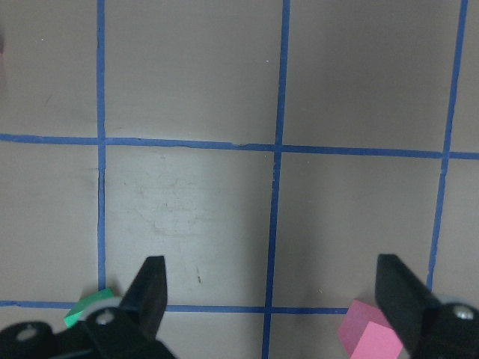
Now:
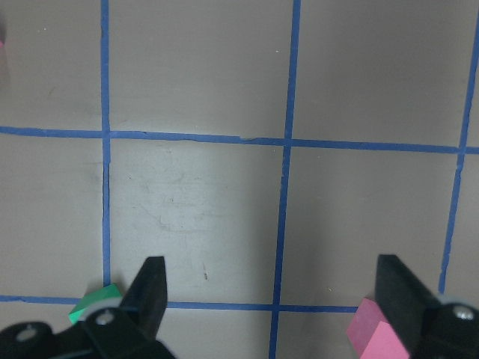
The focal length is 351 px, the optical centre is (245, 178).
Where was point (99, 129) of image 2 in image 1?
[95, 135]
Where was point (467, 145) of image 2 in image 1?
[450, 150]
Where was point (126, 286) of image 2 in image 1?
[122, 289]
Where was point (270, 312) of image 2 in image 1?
[262, 314]
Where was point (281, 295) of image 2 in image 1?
[273, 298]
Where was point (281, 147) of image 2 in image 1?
[272, 153]
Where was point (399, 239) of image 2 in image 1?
[387, 242]
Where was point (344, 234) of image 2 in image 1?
[334, 237]
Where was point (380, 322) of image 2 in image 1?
[369, 323]
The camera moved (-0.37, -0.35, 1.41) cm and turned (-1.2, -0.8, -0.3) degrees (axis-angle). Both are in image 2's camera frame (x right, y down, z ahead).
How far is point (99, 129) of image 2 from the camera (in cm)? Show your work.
In image 1: (95, 135)
Lens distortion: small
Without the rotation = (95, 135) rotated by (1.2, 0.8, 0.3) degrees = (101, 127)
Parallax in x = 101 - 99 = 2 px, too small to triangulate
Depth by eye ≈ 45.1 cm
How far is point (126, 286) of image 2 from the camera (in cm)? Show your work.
In image 1: (122, 289)
Lens distortion: small
Without the rotation = (122, 289) rotated by (1.2, 0.8, 0.3) degrees = (128, 280)
Parallax in y = 280 - 286 = -6 px, too small to triangulate
Depth by eye ≈ 48.7 cm
